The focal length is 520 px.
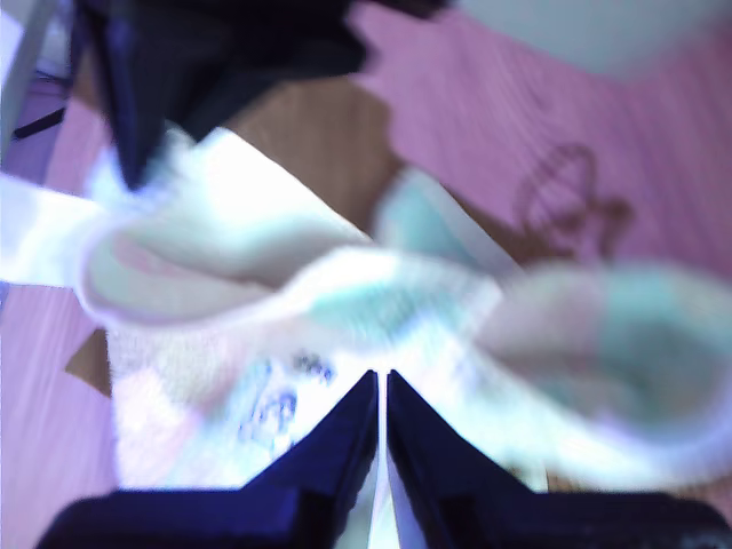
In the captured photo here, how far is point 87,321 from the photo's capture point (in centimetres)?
23.4

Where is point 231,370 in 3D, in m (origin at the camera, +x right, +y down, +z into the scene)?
(-0.055, 0.036, 0.202)

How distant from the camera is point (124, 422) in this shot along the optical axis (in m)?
0.197

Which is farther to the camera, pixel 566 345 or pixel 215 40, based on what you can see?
pixel 566 345

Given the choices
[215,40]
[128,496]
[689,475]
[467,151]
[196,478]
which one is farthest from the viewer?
[467,151]

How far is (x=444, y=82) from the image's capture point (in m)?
0.340

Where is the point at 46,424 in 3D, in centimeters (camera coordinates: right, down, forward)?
(-13.3, 6.0, 21.1)

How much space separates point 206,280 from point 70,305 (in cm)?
7.2

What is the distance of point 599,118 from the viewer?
1.127ft

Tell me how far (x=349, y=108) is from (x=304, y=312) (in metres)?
0.159

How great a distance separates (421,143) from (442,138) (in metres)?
0.014

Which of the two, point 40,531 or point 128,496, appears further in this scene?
point 40,531

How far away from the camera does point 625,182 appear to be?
1.044 feet

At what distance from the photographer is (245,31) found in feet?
0.453

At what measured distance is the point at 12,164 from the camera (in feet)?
0.957

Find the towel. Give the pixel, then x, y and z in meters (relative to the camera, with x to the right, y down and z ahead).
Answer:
(344,297), at (-0.012, 0.009, 0.219)

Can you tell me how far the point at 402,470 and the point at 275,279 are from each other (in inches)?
5.88

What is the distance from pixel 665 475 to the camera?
233 mm
